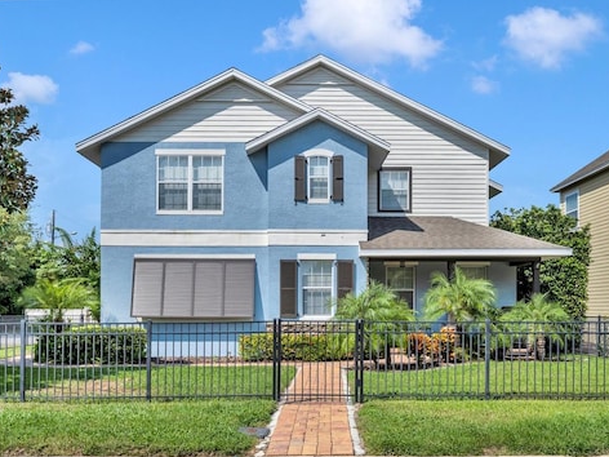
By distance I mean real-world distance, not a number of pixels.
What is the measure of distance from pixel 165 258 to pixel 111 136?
11.6ft

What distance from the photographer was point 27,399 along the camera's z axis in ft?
37.7

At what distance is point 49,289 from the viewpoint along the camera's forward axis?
708 inches

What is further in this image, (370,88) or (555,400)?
(370,88)

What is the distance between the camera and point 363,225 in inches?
726

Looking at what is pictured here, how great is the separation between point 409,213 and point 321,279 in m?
4.60

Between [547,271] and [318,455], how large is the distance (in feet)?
58.9

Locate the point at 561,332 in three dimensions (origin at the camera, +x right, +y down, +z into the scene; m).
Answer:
(4.33, 1.74, 11.65)

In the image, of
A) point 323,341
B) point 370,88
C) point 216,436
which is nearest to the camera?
point 216,436

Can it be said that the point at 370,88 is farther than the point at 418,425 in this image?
Yes

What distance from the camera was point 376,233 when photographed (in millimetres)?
19419

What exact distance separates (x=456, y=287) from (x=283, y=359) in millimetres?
4585

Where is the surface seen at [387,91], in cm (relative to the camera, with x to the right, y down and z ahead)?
(260, -428, 2176)

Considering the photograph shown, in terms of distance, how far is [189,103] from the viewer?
62.6 feet

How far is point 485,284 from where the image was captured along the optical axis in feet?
54.7

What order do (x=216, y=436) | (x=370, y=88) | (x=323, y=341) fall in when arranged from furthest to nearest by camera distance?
(x=370, y=88) → (x=323, y=341) → (x=216, y=436)

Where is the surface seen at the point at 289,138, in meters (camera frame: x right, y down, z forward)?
(-0.39, -2.36, 18.45)

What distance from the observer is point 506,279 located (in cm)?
1959

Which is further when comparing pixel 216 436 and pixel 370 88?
pixel 370 88

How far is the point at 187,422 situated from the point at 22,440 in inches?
79.5

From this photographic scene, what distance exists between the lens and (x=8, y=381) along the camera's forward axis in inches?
541

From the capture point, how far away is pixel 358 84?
22.2 meters

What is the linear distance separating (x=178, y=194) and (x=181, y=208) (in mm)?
388
